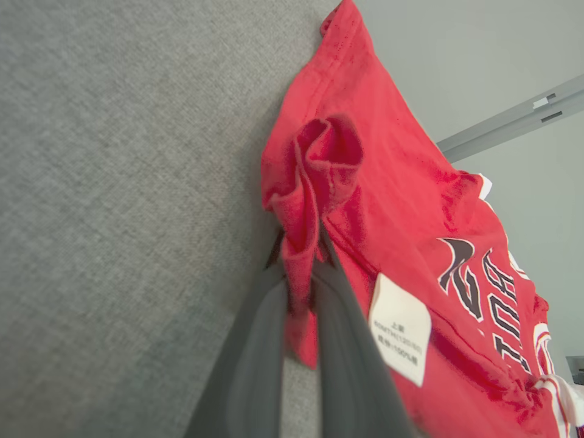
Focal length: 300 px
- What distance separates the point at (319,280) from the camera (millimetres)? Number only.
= 79
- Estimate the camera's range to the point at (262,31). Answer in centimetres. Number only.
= 15.0
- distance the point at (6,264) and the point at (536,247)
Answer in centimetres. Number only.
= 99.9
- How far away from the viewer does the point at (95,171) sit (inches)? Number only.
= 3.2
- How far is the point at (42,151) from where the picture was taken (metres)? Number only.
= 0.074
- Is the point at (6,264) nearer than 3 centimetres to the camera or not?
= No.
